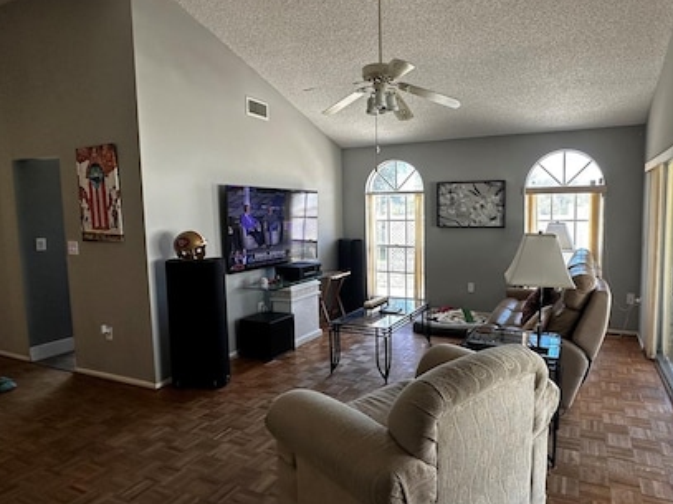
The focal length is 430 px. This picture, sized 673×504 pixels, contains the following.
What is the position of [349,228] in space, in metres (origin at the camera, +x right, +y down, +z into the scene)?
(0.25, -0.35, 6.55)

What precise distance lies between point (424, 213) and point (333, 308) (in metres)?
1.81

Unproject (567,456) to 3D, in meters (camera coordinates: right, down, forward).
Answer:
(1.36, 1.20, 2.33)

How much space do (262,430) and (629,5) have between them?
12.9 feet

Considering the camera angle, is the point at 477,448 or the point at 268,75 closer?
the point at 477,448

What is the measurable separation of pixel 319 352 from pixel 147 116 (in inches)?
103

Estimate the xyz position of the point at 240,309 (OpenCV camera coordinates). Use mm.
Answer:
(-928, 588, 4597)

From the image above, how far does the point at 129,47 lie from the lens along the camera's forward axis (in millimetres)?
3530

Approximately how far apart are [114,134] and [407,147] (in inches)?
141

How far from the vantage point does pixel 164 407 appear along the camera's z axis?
11.3 ft

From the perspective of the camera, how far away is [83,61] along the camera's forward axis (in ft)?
12.5

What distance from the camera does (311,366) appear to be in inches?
162

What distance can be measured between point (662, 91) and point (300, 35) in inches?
126

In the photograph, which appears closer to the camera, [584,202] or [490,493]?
[490,493]

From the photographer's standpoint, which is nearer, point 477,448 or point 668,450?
point 477,448

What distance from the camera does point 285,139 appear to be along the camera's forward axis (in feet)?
17.0

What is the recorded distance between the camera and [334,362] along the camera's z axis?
3928 millimetres

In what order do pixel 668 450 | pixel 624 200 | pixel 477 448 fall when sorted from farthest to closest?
pixel 624 200 > pixel 668 450 > pixel 477 448

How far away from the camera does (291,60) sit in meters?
4.29

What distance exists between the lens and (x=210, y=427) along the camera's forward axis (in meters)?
3.09

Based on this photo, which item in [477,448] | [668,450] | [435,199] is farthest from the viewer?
[435,199]

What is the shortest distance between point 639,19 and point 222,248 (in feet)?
13.2

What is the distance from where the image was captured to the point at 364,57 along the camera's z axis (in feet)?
13.0
